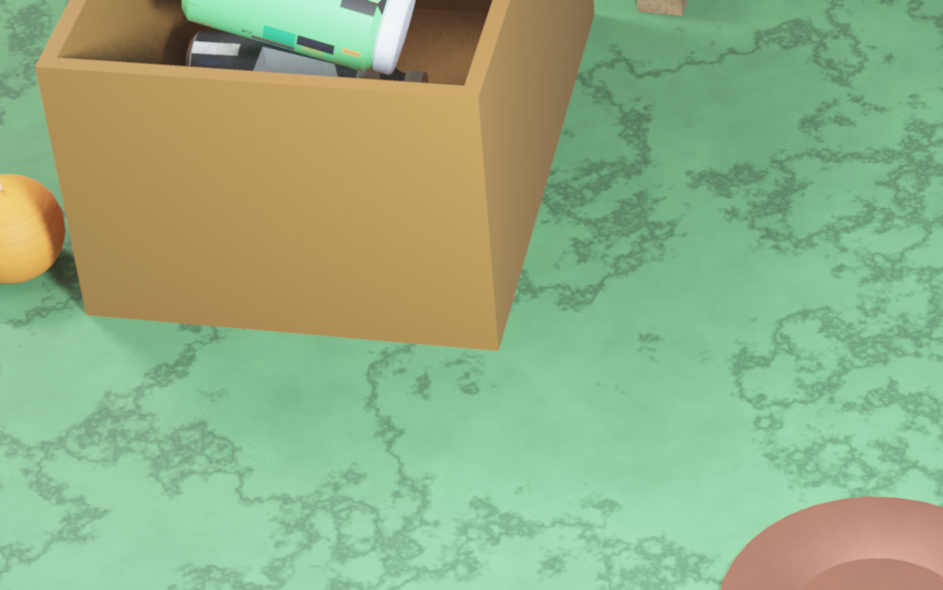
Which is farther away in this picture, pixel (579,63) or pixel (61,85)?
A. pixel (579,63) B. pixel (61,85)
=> A.
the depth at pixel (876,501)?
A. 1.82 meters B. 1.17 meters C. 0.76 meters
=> A.
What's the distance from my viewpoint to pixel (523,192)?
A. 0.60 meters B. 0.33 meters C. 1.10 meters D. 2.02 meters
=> D.
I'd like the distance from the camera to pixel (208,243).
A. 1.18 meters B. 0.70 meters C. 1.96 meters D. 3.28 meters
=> C.
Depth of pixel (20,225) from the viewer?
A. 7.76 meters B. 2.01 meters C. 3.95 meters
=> B.
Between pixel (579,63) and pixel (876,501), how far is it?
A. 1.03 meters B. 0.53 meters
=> B.
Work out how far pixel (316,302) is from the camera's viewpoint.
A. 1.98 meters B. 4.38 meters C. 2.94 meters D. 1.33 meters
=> A.
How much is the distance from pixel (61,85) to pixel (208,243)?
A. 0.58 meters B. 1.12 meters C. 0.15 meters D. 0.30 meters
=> C.
